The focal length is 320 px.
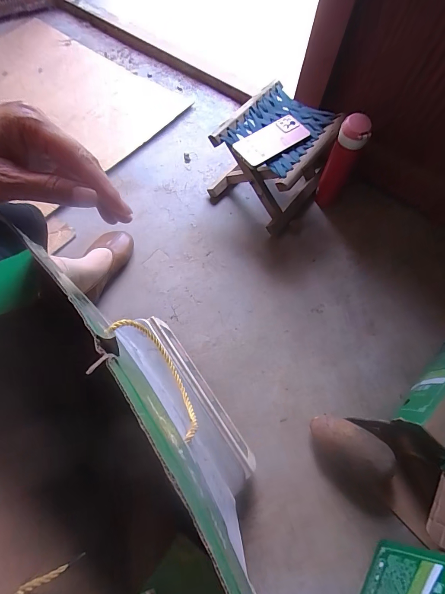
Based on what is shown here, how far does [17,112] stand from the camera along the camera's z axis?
193mm

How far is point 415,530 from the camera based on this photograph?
1.776 feet

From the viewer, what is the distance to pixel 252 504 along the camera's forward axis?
1.814ft

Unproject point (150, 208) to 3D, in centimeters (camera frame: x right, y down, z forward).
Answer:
(-18.9, -23.4, 83.4)

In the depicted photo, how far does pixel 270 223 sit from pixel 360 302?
11.23 inches

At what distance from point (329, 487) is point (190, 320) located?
404 millimetres

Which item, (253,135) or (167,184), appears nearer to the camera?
(253,135)

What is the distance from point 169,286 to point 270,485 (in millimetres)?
446

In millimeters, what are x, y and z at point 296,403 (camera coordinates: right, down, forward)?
(148, 213, 631)

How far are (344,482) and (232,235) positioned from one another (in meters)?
0.570

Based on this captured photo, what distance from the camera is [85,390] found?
1.300 feet

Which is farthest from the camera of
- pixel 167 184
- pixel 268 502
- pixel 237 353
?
pixel 167 184

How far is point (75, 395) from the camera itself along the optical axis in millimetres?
391

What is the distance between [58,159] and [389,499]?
680 millimetres

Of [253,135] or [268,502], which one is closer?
[268,502]

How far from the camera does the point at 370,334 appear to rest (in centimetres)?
69.3

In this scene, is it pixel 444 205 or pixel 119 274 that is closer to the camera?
pixel 119 274

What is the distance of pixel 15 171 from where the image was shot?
0.656 feet

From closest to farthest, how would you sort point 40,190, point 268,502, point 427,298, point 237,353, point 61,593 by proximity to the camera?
point 40,190, point 61,593, point 268,502, point 237,353, point 427,298

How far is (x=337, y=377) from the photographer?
0.656m

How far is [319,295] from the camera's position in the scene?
2.374 feet

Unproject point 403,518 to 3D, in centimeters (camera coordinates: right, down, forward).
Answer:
(31.7, 38.8, 55.3)

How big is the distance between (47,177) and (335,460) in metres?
0.592
